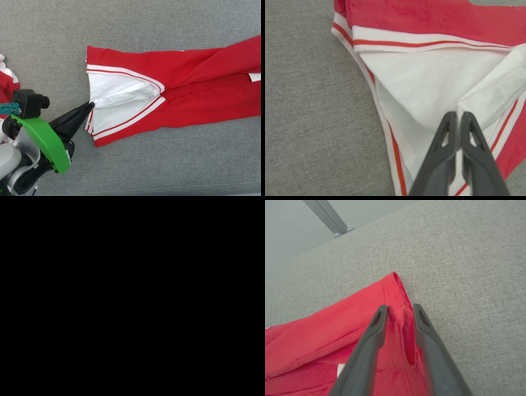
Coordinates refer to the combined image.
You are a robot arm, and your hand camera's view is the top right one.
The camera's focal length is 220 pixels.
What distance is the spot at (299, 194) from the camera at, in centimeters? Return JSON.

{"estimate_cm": 15.0}

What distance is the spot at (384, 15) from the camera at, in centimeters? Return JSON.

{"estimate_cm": 17.5}

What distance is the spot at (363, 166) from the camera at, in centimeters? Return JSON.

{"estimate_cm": 16.3}

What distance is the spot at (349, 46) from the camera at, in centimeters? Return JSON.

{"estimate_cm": 19.3}

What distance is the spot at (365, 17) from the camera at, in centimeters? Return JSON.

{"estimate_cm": 16.7}

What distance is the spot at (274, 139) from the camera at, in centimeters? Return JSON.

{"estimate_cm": 15.9}

